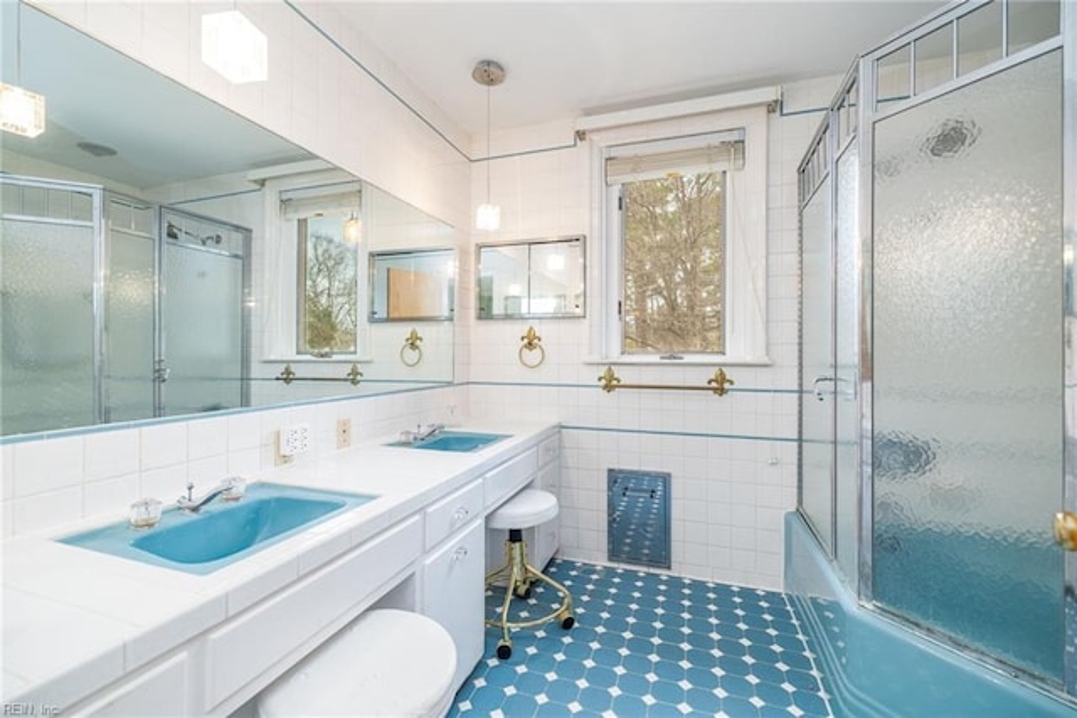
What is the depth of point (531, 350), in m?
2.816
